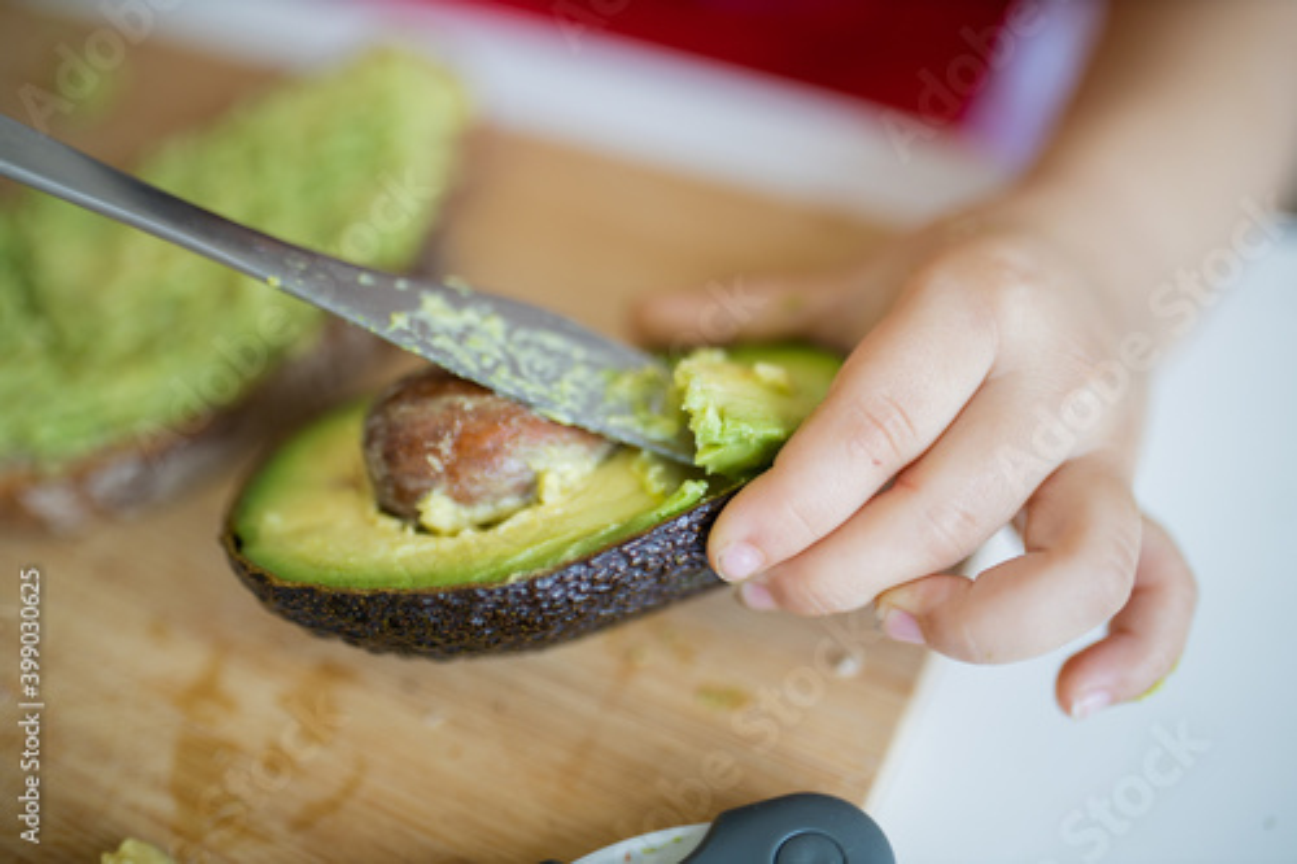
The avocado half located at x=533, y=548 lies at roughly 0.212 m from the camera.
